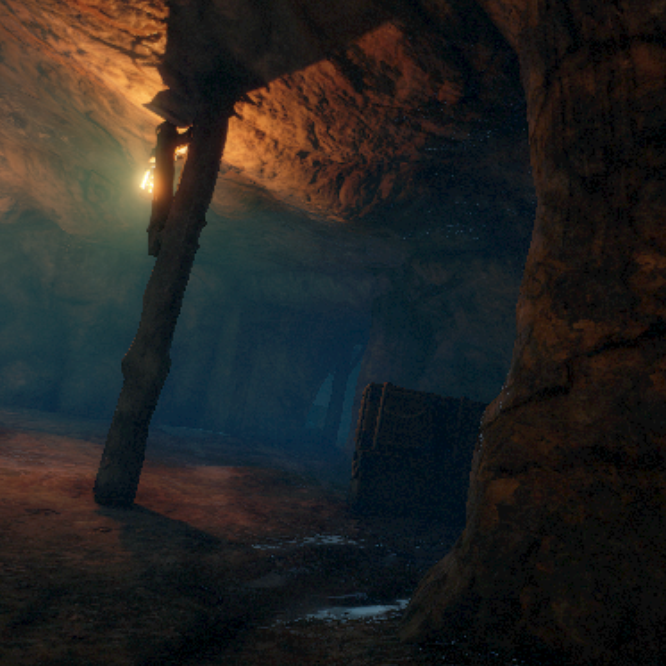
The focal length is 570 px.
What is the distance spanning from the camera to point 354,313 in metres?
18.8

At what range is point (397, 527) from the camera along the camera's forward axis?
6872 mm

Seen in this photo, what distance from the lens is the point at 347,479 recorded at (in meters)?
12.0

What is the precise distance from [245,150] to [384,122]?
7.33 ft

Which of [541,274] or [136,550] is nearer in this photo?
[541,274]

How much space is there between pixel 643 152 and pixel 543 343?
1.40m

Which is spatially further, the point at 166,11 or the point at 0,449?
the point at 0,449

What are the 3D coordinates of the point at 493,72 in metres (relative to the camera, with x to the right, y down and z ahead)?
(1.64, -2.65, 5.53)

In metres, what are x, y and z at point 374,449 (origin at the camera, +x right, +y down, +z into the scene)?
(0.59, 1.54, 7.66)

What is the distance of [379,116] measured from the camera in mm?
6769

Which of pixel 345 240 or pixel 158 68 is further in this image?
pixel 345 240

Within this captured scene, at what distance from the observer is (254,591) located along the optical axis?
3.85m

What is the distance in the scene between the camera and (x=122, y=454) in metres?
5.98

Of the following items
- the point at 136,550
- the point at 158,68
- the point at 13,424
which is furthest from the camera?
the point at 13,424

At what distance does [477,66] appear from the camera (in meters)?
5.49

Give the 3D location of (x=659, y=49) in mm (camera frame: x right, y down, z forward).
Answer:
(2104, -1829, 3372)

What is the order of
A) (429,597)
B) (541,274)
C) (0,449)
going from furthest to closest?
(0,449) → (541,274) → (429,597)

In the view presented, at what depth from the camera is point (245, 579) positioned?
4019mm

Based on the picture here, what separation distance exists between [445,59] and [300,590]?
16.1 feet

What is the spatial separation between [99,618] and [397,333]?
12.3 m

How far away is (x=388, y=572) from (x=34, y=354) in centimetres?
1594

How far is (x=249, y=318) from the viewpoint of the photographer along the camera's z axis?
19527mm

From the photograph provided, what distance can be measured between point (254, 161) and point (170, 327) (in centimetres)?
328
